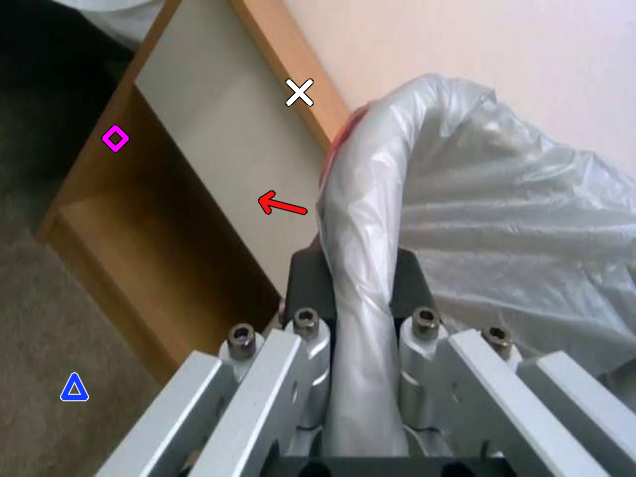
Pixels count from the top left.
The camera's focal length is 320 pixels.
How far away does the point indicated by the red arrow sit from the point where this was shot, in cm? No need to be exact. 42cm
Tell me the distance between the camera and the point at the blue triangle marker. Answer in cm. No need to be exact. 45cm
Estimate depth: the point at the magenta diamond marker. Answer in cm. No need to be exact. 46cm
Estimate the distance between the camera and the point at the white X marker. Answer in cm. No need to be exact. 36cm
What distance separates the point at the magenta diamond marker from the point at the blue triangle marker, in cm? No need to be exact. 27cm
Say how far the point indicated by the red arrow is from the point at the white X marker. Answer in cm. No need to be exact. 11cm
